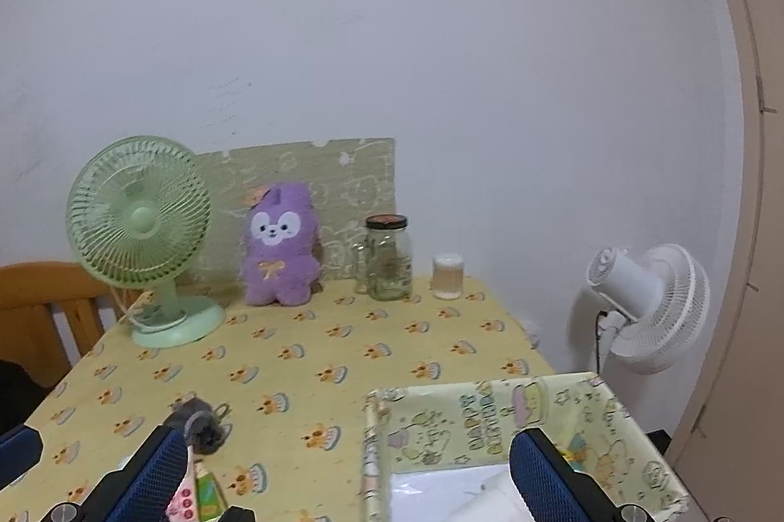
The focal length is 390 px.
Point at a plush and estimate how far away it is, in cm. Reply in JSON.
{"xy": [281, 268], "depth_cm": 65.6}
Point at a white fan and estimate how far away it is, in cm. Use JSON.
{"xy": [658, 296], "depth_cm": 59.1}
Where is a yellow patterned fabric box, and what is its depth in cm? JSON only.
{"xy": [440, 425], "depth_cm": 28.8}
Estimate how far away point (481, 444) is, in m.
0.295
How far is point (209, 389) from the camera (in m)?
0.464
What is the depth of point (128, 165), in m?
0.424
